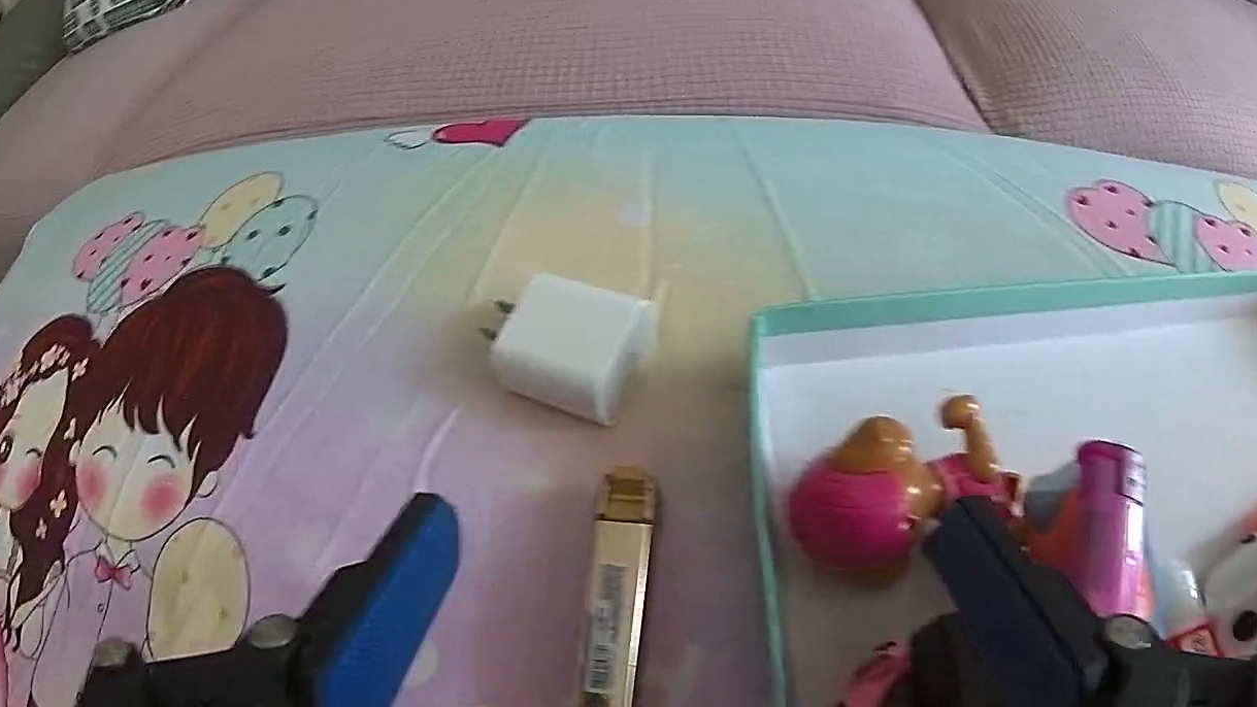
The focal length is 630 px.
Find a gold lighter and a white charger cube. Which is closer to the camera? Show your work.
Gold lighter: pixel (625, 518), depth ≈ 17.3 cm
White charger cube: pixel (568, 346), depth ≈ 20.2 cm
Depths: 17.3 < 20.2
Closer to the camera: gold lighter
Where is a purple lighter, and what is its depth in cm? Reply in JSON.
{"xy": [1084, 513], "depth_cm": 12.2}
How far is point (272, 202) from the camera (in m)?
0.29
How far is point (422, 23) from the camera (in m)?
0.41
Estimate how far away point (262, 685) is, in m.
0.06
